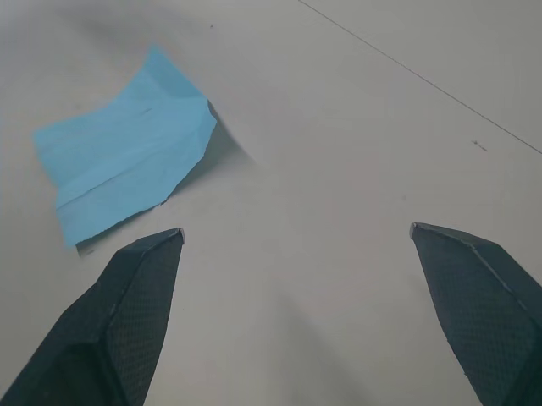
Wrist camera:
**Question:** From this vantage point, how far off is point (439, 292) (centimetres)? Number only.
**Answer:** 8.8

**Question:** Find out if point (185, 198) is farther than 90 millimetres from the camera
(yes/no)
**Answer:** Yes

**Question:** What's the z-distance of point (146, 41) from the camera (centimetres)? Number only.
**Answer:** 32.6

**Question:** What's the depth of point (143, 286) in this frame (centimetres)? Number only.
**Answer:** 7.1

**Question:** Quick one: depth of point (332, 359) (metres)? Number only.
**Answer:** 0.147

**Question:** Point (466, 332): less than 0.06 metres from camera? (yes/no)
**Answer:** No

